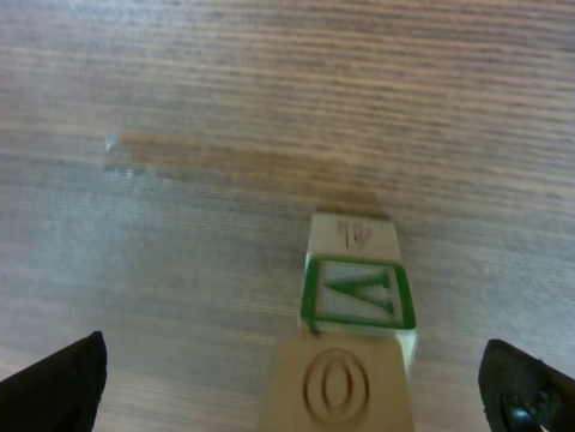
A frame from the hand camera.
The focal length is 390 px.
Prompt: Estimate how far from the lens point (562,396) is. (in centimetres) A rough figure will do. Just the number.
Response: 7

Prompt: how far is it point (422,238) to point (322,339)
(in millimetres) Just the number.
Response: 72

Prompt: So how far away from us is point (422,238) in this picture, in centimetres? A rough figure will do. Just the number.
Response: 15

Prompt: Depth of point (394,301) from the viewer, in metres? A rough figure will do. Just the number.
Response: 0.10

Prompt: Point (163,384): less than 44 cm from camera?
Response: Yep

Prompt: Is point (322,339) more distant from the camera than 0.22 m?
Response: Nope

